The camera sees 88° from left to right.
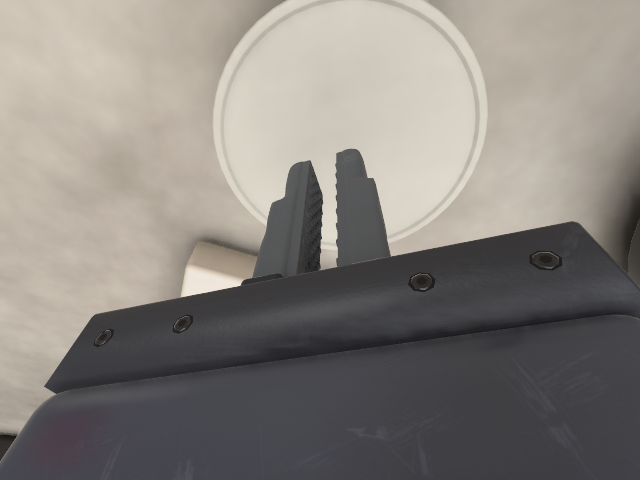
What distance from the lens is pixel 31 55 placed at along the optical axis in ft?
0.950

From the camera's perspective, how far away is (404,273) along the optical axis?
0.064 m

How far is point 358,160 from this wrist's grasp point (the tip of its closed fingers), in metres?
0.022

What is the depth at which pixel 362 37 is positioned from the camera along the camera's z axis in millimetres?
173

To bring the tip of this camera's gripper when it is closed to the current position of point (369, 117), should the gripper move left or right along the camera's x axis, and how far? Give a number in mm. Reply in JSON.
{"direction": "right", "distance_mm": 25}

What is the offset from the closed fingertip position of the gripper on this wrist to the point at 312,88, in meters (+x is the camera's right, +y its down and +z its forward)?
(-0.009, -0.057, 0.037)

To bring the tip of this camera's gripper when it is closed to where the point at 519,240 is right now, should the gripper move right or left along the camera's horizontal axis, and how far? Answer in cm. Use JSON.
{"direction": "right", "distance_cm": 3.3}

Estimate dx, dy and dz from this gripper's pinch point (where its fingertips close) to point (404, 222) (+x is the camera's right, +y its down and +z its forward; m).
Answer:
(0.059, 0.017, 0.095)

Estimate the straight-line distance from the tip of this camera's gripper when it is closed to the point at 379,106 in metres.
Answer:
0.071

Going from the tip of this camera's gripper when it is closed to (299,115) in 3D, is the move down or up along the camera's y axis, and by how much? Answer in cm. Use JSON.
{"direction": "up", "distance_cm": 4.5}

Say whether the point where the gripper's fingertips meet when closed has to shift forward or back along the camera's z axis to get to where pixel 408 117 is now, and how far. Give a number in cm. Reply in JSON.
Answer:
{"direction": "forward", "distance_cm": 4.6}

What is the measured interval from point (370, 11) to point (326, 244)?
153 mm

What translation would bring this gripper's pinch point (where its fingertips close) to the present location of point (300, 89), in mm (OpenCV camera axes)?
(-15, -56, 37)

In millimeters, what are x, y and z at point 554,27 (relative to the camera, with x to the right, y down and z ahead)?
(189, -171, 267)

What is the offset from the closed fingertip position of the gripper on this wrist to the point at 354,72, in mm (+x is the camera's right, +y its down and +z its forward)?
(15, -63, 31)

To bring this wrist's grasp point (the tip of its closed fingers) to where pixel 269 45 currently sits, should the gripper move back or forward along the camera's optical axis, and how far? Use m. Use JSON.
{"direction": "forward", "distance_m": 0.023}

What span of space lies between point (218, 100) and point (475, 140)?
0.157 metres

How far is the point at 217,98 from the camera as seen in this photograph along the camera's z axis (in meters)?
0.193

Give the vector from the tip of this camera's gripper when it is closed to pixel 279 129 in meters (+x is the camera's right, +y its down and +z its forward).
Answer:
(-0.029, -0.038, 0.052)

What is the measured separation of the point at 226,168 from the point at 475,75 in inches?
6.24
